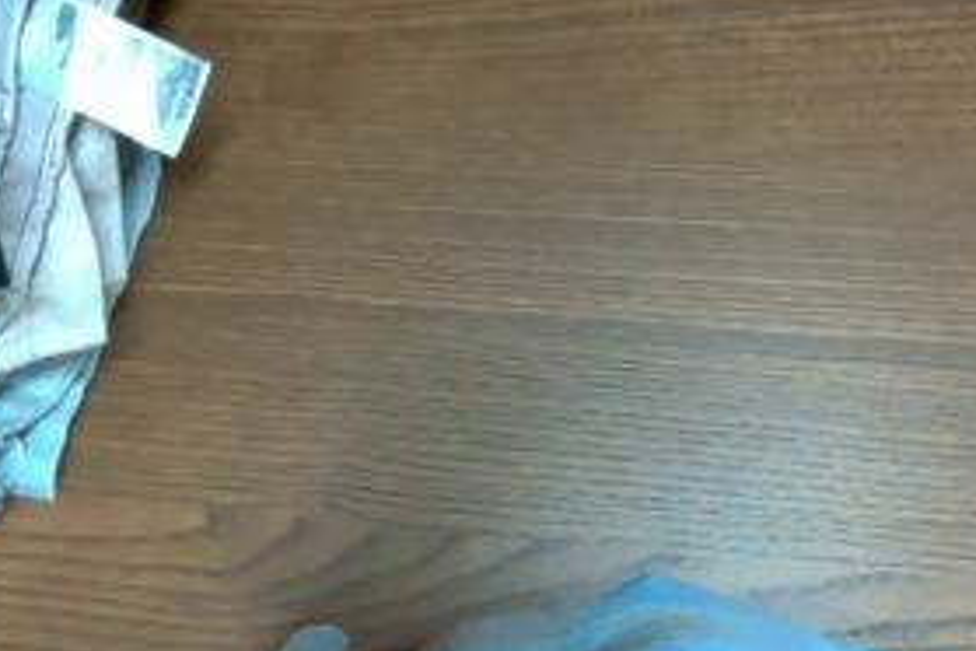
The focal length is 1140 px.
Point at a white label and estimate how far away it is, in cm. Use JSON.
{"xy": [110, 68], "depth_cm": 40.7}
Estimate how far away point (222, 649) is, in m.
0.44
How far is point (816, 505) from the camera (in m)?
0.44
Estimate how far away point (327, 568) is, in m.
0.45
